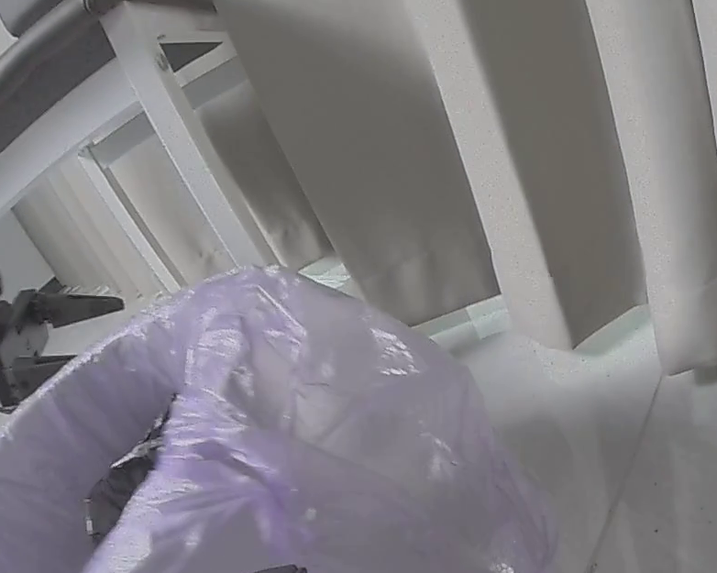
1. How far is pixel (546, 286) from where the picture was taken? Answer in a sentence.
Pixel (546, 286) lies at roughly 36.4cm from the camera.
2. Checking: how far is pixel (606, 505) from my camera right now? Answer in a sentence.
The z-distance from the camera to pixel (606, 505) is 27.8cm.
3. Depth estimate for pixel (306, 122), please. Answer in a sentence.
Pixel (306, 122) is at a depth of 45.7cm.
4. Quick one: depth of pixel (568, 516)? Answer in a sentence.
Looking through the camera, pixel (568, 516) is about 28.7cm away.
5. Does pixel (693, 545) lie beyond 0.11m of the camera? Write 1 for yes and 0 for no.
1
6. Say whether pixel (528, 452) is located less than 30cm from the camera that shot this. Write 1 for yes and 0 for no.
0
